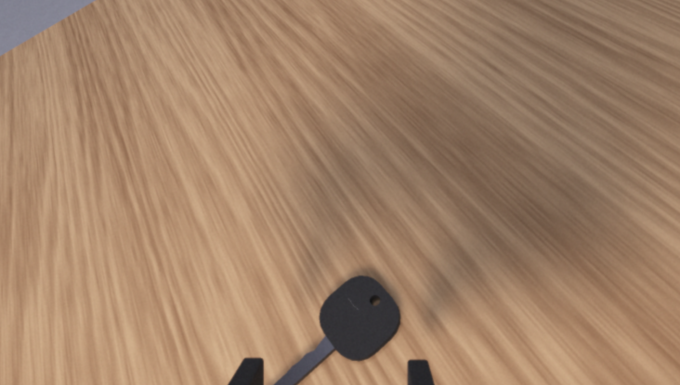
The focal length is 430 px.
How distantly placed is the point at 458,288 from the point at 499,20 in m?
0.146

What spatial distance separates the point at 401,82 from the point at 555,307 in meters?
0.129

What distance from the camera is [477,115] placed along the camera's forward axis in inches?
7.56

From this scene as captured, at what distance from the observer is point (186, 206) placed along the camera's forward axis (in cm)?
21.8

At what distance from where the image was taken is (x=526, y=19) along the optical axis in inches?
8.41

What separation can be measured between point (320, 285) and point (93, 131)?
0.646ft

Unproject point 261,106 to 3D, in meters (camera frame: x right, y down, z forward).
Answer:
(-0.044, -0.049, 0.241)

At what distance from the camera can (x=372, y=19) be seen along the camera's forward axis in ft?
0.826

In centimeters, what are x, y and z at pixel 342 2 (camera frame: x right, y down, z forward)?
(0.2, -12.1, 27.0)

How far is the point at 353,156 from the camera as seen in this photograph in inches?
7.95

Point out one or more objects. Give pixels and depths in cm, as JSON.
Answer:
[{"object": "key", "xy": [345, 331], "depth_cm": 15.6}]

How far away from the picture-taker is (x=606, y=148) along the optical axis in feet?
0.540

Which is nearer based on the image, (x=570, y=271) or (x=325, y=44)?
(x=570, y=271)

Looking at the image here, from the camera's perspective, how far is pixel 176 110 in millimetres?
262

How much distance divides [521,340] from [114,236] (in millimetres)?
194

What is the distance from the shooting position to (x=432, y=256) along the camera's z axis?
0.538 ft
